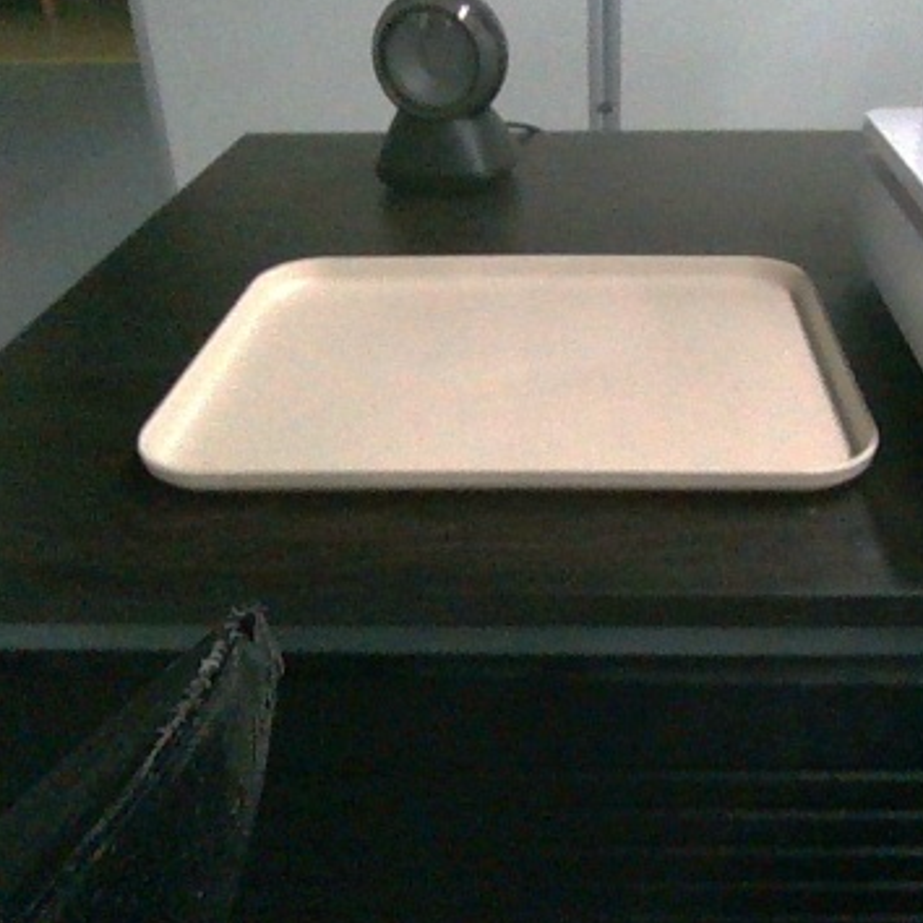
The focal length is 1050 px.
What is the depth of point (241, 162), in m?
0.79
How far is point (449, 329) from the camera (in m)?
0.54
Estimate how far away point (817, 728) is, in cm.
37.6
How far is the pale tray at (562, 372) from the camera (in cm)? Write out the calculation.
Physical size ~ 30.2 cm
Edges: (186, 372), (848, 372)
Size in the image = 848 - 186 = 662 px
Distance from the camera = focal length * physical size / size in the image = 1050 * 30.2 / 662 = 47.9 cm
